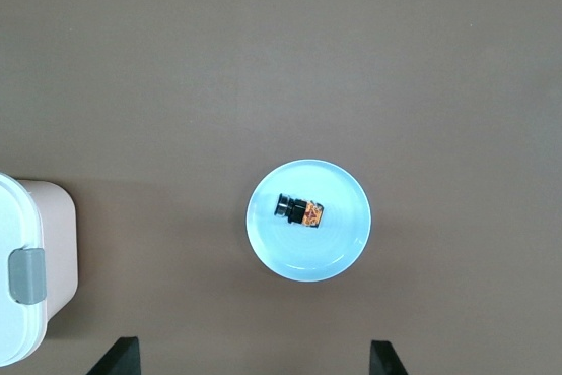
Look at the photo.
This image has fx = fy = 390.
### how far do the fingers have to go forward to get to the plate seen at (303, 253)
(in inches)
17.2

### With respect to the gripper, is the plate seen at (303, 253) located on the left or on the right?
right

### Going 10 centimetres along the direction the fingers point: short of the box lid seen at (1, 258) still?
yes

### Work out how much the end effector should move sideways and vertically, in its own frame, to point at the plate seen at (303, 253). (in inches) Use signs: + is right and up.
[1.7, -2.5]

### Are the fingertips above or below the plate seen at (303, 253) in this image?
below

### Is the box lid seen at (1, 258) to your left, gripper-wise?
yes

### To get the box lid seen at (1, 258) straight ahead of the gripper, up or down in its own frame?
down

